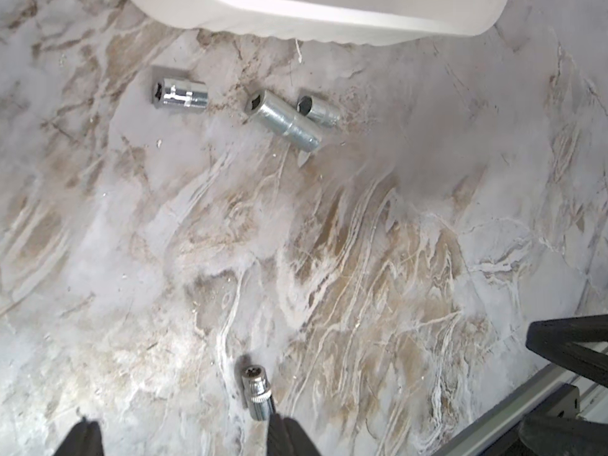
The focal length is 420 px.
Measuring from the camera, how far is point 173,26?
199mm

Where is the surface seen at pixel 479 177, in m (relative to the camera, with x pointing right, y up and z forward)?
(0.138, 0.041, 0.401)

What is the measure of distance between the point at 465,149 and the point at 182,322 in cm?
27.4

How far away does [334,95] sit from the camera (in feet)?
0.920

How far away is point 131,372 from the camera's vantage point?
199 millimetres

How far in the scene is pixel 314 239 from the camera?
27.8 cm

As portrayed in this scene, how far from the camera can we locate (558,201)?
503 millimetres

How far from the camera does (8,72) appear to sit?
0.148 metres

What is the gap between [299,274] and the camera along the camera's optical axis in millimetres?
272

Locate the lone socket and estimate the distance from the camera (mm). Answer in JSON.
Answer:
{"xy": [257, 391], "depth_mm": 241}

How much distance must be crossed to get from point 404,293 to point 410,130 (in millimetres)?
112

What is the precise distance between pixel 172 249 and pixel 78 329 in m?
0.058

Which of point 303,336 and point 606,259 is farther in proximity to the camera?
point 606,259

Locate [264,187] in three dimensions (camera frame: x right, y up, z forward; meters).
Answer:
(-0.025, 0.022, 0.247)

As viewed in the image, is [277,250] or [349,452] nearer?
[277,250]

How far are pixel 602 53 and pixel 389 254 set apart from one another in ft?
1.253

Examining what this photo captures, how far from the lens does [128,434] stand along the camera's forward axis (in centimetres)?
20.1

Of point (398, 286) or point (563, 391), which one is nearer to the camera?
point (398, 286)
